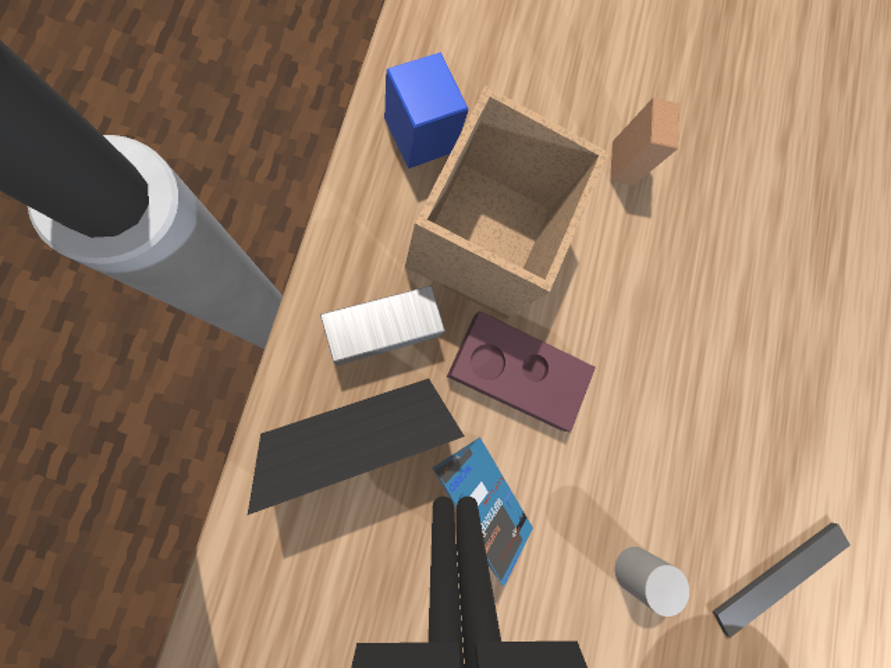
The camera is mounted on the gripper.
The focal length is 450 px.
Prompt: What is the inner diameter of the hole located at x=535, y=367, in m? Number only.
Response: 0.020

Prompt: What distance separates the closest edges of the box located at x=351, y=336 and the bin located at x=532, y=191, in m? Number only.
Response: 0.013

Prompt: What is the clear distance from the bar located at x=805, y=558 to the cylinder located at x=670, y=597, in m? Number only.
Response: 0.053

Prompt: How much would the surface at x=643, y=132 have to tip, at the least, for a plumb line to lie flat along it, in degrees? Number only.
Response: 0

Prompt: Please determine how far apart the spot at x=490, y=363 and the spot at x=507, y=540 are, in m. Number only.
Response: 0.119

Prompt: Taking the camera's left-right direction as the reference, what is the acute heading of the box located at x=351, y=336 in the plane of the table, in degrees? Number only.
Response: 17

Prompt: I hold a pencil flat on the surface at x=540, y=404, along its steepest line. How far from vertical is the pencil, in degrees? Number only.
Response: 90

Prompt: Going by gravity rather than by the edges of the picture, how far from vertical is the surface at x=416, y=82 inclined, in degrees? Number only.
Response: 90

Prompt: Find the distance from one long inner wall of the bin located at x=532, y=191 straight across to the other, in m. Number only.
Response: 0.077

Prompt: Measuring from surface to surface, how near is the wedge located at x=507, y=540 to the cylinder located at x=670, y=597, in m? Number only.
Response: 0.068

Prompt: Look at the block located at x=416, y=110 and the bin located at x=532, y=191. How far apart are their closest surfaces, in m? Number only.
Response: 0.007

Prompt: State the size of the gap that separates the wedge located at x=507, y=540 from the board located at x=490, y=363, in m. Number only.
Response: 0.030

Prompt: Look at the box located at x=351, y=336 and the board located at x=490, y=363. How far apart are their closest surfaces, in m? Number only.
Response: 0.018

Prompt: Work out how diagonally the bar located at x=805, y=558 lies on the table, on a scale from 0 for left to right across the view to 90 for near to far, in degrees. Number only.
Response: 28

